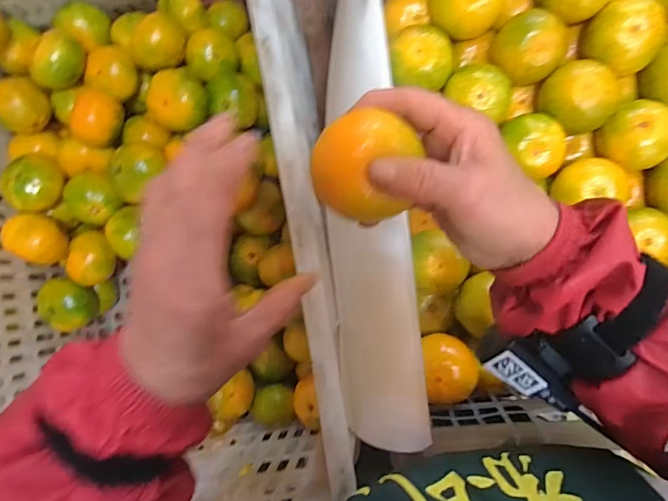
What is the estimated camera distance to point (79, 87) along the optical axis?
0.56 m

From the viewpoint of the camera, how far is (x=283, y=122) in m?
0.33

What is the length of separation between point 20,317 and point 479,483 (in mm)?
598

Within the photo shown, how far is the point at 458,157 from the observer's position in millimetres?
255

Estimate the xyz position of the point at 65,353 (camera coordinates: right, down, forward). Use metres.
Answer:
(-0.146, 0.056, 0.247)

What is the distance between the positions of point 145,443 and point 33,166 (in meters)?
0.46

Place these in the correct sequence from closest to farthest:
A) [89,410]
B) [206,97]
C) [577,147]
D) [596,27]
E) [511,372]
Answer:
[89,410], [511,372], [596,27], [577,147], [206,97]

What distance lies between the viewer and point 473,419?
0.42 m

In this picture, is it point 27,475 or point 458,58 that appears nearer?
point 27,475

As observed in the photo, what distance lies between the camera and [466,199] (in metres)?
0.24

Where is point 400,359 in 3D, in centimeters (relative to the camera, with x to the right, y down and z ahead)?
(5.2, 8.5, 35.3)

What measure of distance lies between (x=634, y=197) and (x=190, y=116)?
0.48 metres

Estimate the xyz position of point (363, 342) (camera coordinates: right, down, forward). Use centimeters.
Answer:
(2.5, 7.6, 37.3)

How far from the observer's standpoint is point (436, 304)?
18.40 inches

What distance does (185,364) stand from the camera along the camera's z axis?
0.23 metres

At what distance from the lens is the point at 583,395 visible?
284mm

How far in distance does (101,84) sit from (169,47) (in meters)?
0.10

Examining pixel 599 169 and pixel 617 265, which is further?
pixel 599 169

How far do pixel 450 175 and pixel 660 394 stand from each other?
0.17 metres

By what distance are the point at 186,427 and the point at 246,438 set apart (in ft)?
1.19

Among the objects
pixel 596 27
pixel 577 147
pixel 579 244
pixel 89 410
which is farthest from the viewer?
pixel 577 147

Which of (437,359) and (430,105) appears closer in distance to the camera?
(430,105)

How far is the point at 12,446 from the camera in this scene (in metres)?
0.23
